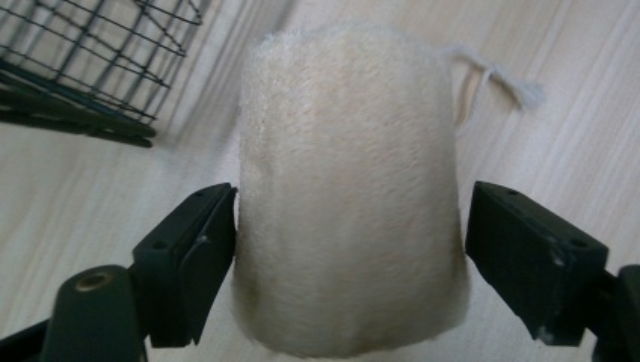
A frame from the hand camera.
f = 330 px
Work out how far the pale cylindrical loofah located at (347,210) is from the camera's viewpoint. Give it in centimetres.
The distance from the camera to the pale cylindrical loofah located at (347,210) comes out to 7.2 centimetres.

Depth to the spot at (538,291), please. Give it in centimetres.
From the lens, the spot at (538,291) is about 6.6 centimetres away.

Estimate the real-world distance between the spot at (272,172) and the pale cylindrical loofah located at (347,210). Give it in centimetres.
The real-world distance between the spot at (272,172) and the pale cylindrical loofah located at (347,210) is approximately 1.9 centimetres.

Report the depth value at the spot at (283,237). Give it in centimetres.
Along the camera's viewing axis, the spot at (283,237) is 7.4 centimetres out.

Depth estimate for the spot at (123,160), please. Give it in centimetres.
The range from the camera to the spot at (123,160) is 12.7 centimetres.

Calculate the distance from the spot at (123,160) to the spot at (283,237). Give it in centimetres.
The straight-line distance between the spot at (123,160) and the spot at (283,237) is 8.9 centimetres.

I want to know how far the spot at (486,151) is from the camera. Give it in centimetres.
The scene depth at the spot at (486,151) is 13.3 centimetres.

